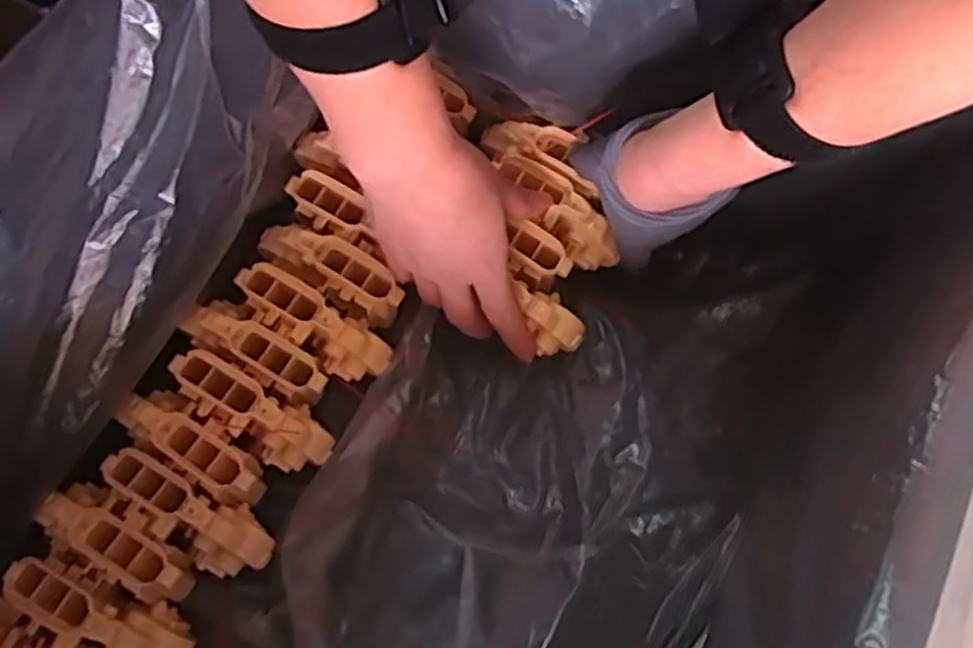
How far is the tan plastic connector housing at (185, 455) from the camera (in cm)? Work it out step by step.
Edge pixels: (131, 397), (257, 501)
Physical size ≈ 9.9 cm
Apparent size = √((257 − 131)² + (501 − 397)²) = 163 px
Focal length ≈ 750 px
Depth = focal length × physical size ÷ apparent size = 750 × 9.9 ÷ 163 = 45.6 cm
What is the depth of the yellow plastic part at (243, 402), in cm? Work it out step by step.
Edge pixels: (178, 356), (322, 462)
Physical size ≈ 11.0 cm
Apparent size = √((322 − 178)² + (462 − 356)²) = 179 px
Depth = focal length × physical size ÷ apparent size = 750 × 11.0 ÷ 179 = 46.1 cm
